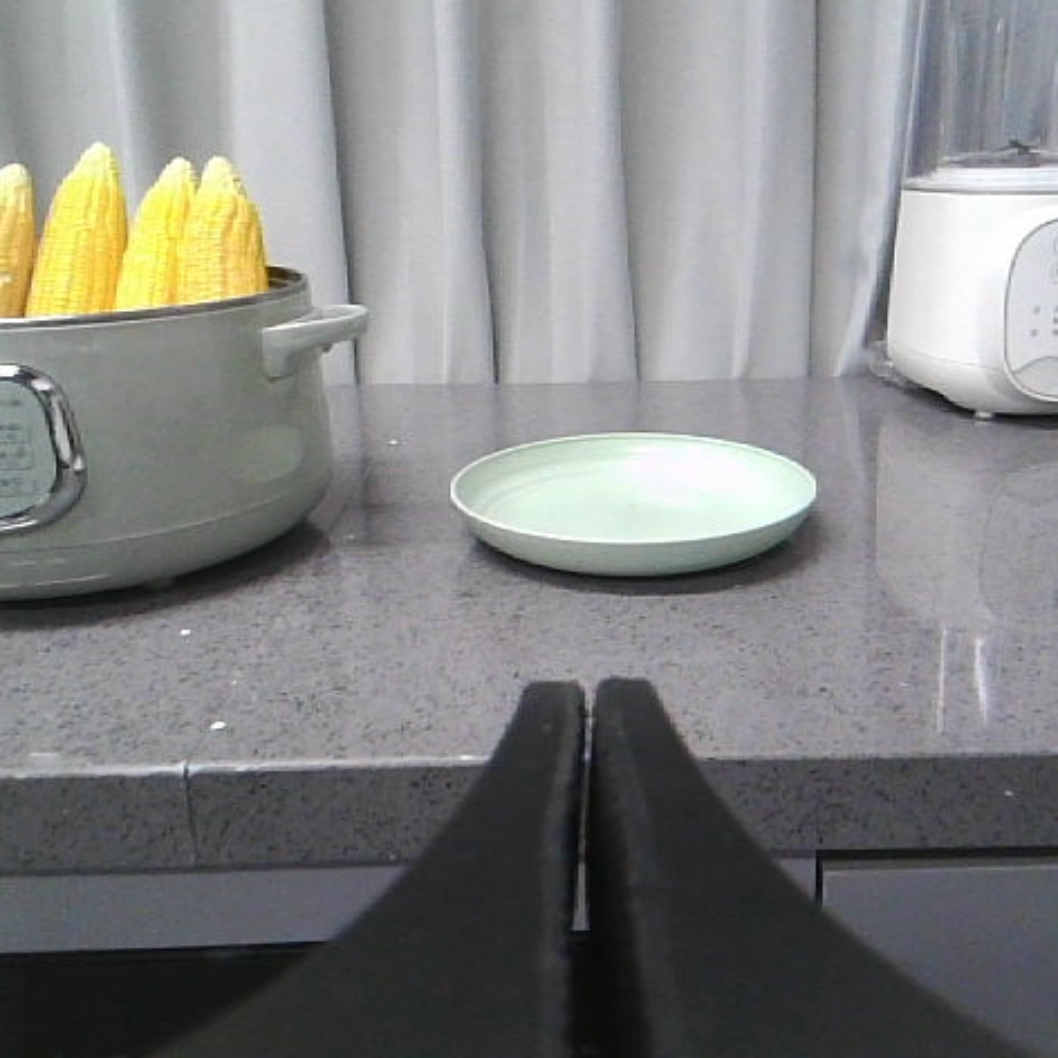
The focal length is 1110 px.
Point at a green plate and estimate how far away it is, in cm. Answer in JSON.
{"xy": [595, 503], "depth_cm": 63.8}
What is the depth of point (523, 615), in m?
0.504
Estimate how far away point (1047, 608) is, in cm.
50.4
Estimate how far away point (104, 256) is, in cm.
63.0
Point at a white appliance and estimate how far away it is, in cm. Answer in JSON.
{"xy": [1052, 267], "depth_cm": 76.5}
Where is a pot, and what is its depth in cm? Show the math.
Location: (77, 453)
Edge pixels: (116, 313), (125, 586)
Span in pixels = sqrt((125 - 116)^2 + (586 - 313)^2) = 273 px
Physical span: about 12.3 cm
Distance from the camera = focal length * physical span / span in pixels = 1110 * 12.3 / 273 = 50.0 cm
